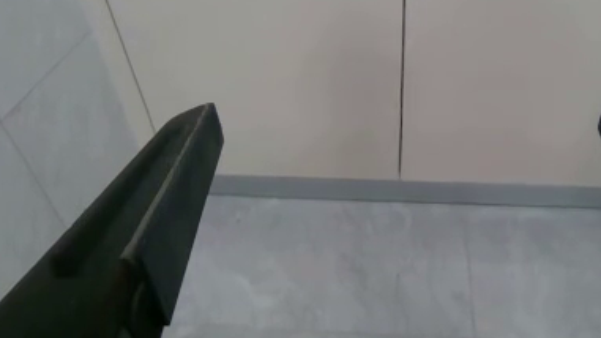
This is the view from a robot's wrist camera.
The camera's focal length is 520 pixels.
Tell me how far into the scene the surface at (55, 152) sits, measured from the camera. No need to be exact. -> around 68 cm
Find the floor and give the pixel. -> (346, 308)
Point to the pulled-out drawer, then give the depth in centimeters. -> I don't see the pulled-out drawer anywhere in the frame.
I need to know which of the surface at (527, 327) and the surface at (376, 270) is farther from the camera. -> the surface at (376, 270)
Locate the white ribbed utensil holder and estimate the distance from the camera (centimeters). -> I can't tell, because I don't see any white ribbed utensil holder.
